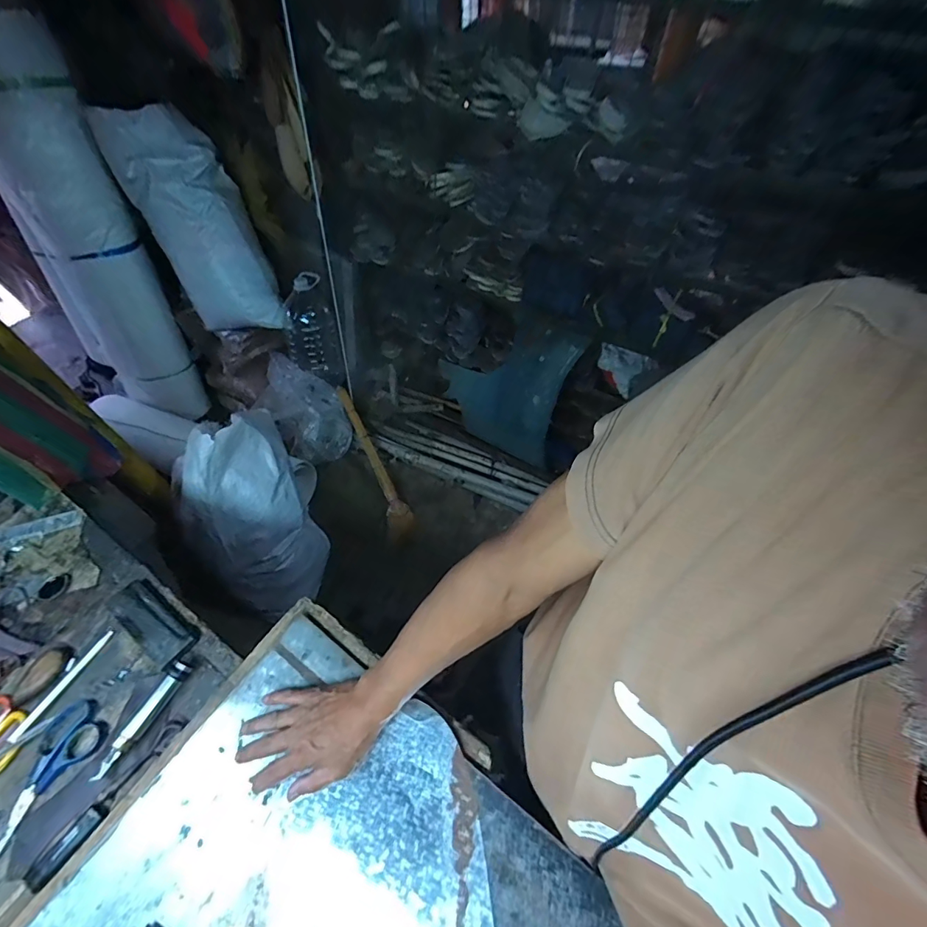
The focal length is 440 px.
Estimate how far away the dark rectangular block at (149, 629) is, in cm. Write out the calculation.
Endpoints: (120, 590), (185, 655)
Physical size ≈ 13.0 cm
Size in the image = √((185 − 120)² + (655 − 590)²) = 92 px
Depth = focal length × physical size / size in the image = 440 × 13.0 / 92 = 62.2 cm
